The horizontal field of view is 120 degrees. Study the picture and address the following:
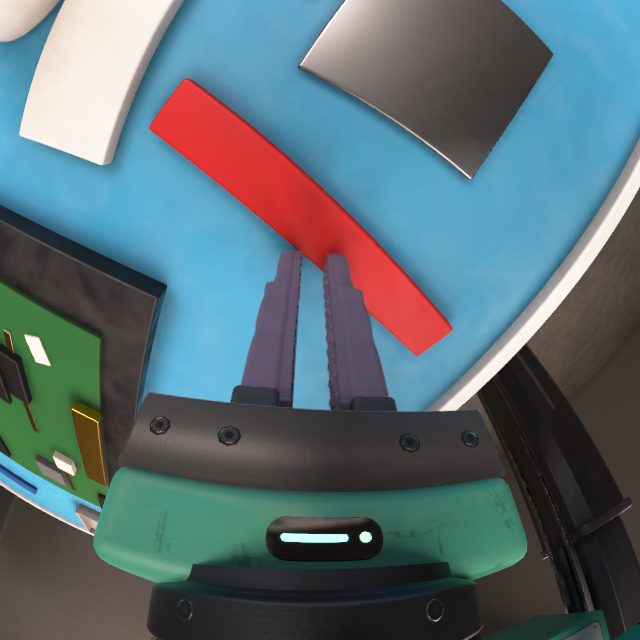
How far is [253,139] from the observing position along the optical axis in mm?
126

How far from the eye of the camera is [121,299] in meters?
0.16

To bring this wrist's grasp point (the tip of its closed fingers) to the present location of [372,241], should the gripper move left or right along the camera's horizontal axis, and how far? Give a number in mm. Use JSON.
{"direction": "right", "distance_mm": 32}

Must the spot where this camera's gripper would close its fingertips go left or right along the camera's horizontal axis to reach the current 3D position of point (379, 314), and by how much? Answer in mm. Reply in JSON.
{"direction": "right", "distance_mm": 40}

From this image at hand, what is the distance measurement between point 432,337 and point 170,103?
0.21 metres

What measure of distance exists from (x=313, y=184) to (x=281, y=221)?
0.99 inches

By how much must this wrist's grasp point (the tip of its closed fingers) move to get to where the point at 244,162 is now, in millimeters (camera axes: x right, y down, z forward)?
(-33, -47, -33)

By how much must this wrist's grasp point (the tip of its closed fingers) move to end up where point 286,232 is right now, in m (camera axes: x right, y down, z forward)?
(-0.014, -0.016, -0.011)

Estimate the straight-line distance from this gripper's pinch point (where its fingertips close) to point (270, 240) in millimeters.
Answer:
28

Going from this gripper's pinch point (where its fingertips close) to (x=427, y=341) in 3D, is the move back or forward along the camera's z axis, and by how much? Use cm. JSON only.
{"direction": "forward", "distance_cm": 3.4}

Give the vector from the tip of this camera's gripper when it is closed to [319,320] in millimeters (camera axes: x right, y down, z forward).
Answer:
(4, 30, 33)

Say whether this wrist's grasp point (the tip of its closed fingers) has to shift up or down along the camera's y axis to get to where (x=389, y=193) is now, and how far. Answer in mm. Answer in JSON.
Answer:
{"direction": "up", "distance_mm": 39}

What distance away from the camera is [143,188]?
143mm

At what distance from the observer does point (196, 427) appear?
5.6 centimetres

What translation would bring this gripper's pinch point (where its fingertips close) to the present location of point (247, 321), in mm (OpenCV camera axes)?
(-44, 31, 32)

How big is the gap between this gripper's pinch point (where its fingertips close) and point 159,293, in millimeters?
94

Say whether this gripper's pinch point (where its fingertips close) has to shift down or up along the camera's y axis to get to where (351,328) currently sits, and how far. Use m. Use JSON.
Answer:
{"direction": "down", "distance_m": 0.033}

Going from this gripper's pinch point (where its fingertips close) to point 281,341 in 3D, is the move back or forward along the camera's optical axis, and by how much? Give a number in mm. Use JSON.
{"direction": "back", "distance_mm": 69}

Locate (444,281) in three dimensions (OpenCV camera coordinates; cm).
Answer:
(8.0, -2.5, 18.5)
